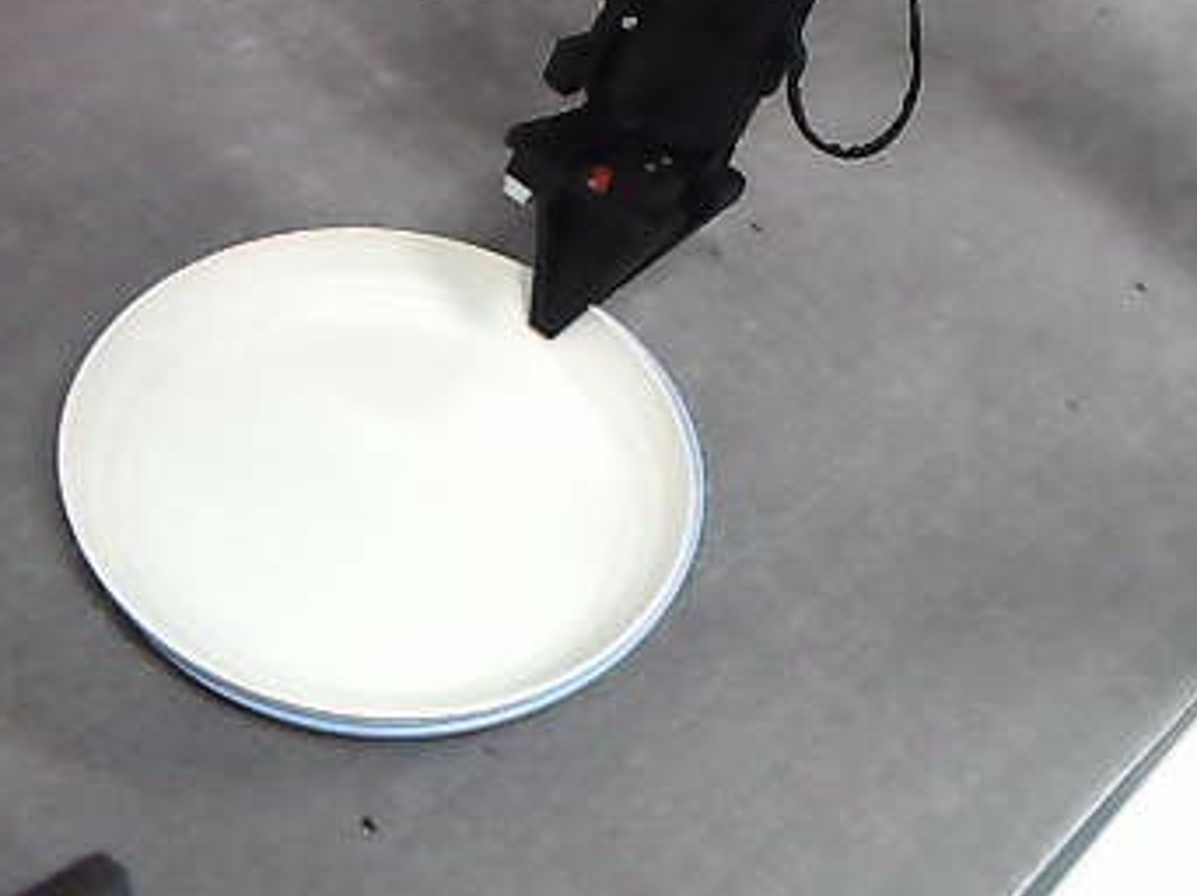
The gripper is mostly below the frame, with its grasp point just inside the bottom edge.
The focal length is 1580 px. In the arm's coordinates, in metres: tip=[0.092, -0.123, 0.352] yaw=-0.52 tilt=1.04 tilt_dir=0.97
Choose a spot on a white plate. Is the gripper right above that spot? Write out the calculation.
White plate: pixel (386, 509)
Spot straight below the gripper: below the image
Offset right in the image ≈ -0.077 m
Offset up in the image ≈ 0.280 m
Image right, in the arm's axes = (cos(yaw), sin(yaw)) = (cos(-0.52), sin(-0.52)) = (0.868, -0.497)
Image up, in the arm's axes = (-sin(yaw), cos(yaw)) = (0.497, 0.868)
Move = offset right × image right + offset up × image up = -0.077 × (0.868, -0.497) + 0.280 × (0.497, 0.868) = (0.072, 0.281) m
Goal = tip + move = (0.092, -0.123) + (0.072, 0.281) = (0.164, 0.158) m
Distance to move = √(0.072² + 0.281²) = 0.290 m
Lined up (within 0.02 m)? 0.290 ≥ 0.02, so no
